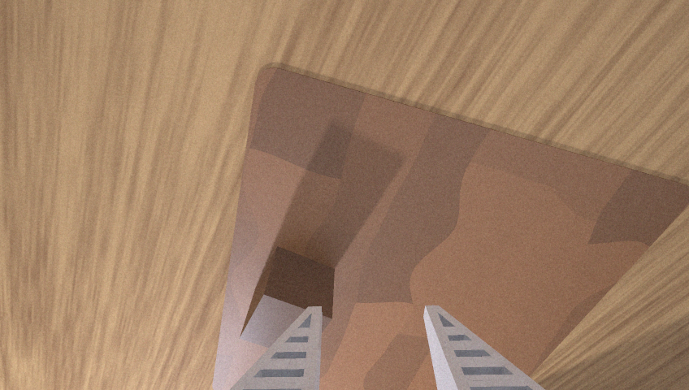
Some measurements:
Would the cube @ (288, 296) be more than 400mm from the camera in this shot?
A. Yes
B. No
B
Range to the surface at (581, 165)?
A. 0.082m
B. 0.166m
B
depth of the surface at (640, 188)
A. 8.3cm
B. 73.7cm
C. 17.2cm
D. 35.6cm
C
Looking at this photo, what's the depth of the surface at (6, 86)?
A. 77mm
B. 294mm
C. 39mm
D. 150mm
D
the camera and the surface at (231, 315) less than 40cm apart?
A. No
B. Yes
B
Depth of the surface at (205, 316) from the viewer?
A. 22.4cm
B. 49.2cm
A
